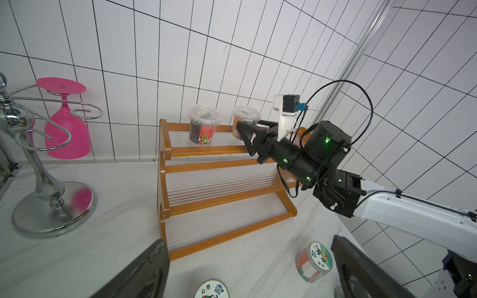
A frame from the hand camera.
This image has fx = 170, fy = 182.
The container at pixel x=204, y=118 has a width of 2.4 inches.
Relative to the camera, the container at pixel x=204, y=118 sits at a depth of 13.7 inches.
